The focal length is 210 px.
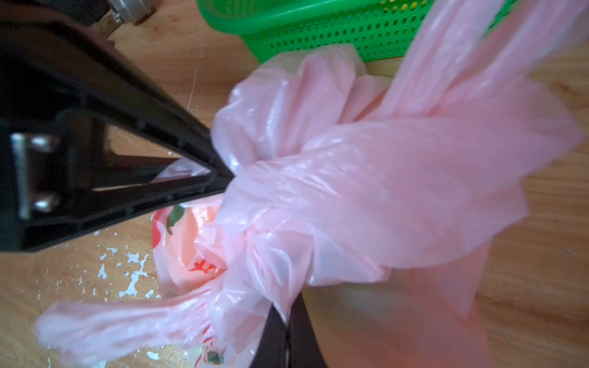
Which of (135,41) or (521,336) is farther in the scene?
(135,41)

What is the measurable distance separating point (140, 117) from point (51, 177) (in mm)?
36

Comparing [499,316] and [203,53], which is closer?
[499,316]

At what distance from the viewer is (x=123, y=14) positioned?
351 mm

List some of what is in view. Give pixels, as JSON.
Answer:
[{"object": "knot", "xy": [252, 229]}]

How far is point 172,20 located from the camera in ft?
1.195

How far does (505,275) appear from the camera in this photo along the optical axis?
160 mm

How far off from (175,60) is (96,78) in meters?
0.330

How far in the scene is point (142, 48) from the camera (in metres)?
0.360

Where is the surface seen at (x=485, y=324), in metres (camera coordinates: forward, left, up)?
(0.155, -0.148, -0.103)

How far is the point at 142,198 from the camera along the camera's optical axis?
0.087 metres

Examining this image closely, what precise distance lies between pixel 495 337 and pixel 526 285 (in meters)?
0.044

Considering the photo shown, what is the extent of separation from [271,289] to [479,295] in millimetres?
179

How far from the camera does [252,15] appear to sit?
6.72 inches

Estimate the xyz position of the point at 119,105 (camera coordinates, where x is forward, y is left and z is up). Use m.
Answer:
(0.064, 0.052, 0.021)

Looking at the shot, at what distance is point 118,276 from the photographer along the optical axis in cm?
23.8

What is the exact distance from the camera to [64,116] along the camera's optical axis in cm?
6.1

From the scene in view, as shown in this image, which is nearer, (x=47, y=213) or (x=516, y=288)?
(x=47, y=213)
